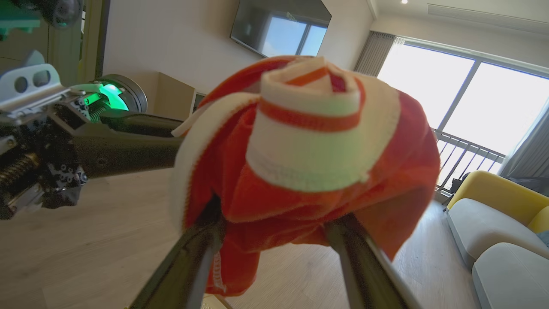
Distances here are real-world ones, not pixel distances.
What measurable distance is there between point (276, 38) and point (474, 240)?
2073 millimetres

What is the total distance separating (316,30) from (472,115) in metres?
2.354

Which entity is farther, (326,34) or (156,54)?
(326,34)

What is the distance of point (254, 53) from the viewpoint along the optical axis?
5.843 feet

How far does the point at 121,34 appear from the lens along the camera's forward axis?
1107mm

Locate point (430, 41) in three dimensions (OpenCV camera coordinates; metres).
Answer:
(2.056, -1.479, 2.735)

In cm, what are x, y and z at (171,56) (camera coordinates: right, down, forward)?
(-65.1, -62.2, 133.7)

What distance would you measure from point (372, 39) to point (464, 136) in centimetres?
187.3

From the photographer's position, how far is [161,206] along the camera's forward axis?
0.939m

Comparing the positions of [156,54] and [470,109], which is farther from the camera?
[470,109]

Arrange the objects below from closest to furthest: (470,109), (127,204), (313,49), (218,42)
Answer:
1. (127,204)
2. (218,42)
3. (313,49)
4. (470,109)

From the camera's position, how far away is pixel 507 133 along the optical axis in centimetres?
250.9

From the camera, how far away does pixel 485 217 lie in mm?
1460

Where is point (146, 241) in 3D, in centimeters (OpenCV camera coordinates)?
(-45.2, 31.2, 74.6)

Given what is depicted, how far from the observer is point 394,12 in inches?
116.31

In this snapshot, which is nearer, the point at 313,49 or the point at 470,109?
the point at 313,49

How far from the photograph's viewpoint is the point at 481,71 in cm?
262.7

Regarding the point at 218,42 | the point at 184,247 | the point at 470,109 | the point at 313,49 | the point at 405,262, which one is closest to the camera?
the point at 184,247

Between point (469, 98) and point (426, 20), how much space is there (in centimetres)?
117.0

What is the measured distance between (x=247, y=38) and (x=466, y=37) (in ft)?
9.110

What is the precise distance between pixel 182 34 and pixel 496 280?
216.9 centimetres

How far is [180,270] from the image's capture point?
6.6 centimetres

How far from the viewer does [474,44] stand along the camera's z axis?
246.9 cm
